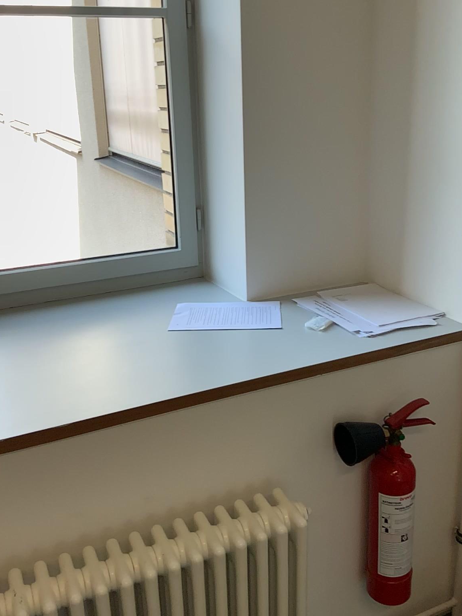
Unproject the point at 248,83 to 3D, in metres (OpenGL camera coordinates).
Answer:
(0.05, 0.59, -1.66)

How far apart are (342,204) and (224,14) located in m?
0.63

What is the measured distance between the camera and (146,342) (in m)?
1.58

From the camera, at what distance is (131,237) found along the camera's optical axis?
423 cm

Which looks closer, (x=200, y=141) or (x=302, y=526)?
(x=302, y=526)

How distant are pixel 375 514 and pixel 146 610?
0.58 metres

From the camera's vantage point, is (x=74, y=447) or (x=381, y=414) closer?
(x=74, y=447)

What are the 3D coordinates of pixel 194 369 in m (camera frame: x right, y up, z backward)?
(-0.08, -0.13, -1.41)

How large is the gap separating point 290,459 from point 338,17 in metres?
1.17

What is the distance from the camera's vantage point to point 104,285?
1.96 metres

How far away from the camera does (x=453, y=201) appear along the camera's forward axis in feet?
5.21

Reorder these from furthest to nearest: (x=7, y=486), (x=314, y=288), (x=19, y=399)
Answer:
(x=314, y=288) → (x=19, y=399) → (x=7, y=486)

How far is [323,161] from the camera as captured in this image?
1.83m

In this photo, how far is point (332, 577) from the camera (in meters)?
1.69

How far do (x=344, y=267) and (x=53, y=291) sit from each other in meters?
0.88

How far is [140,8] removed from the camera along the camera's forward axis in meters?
1.80

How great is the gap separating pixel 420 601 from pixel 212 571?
0.87 m

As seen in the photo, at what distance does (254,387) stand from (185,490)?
266 mm

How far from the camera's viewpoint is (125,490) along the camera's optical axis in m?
1.34

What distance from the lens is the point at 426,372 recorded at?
5.26ft

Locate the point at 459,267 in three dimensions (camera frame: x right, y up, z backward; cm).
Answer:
(58, 10, -161)

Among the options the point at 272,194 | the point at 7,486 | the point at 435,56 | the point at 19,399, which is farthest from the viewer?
the point at 272,194

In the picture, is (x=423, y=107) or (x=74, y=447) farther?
(x=423, y=107)
